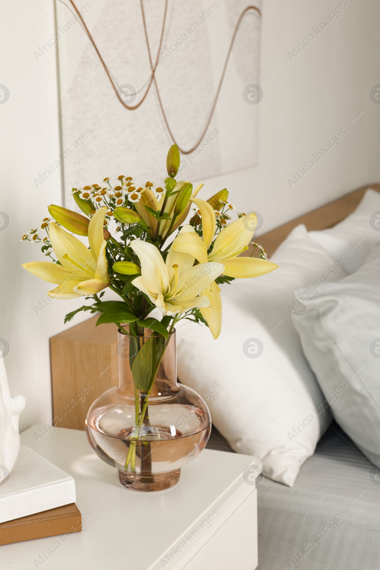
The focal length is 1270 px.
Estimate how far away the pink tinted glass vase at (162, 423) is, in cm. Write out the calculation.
Endpoints: (147, 330), (147, 491)
True size ≈ 23.5 cm
Apparent size = 491 - 330 = 161 px
Distance from the camera = focal length · true size / apparent size = 1270 · 23.5 / 161 = 185.4 cm
